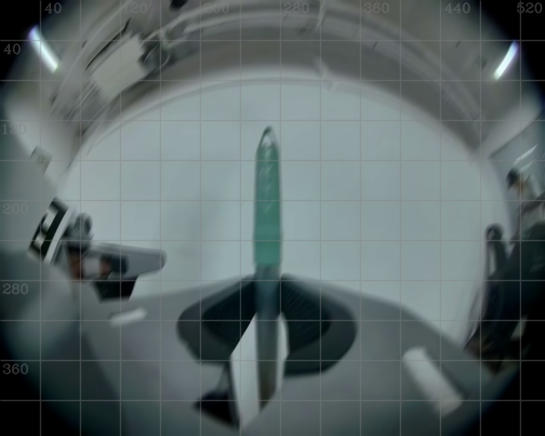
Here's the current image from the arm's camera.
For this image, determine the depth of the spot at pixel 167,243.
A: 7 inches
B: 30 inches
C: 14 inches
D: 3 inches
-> C
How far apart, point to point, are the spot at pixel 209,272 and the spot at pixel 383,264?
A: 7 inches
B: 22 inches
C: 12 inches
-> B
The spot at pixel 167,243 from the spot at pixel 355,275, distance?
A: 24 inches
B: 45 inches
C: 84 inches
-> A
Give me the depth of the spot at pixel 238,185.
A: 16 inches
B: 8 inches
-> A
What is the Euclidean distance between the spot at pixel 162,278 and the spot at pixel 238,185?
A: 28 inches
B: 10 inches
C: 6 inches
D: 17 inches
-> D
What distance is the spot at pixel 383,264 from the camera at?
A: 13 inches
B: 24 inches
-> A
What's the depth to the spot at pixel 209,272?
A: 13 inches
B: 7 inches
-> A
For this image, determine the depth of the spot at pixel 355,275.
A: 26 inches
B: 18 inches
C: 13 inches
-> C
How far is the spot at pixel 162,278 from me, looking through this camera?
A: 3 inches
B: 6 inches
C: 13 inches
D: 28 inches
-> C
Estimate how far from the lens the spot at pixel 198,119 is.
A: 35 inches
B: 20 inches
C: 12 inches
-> B
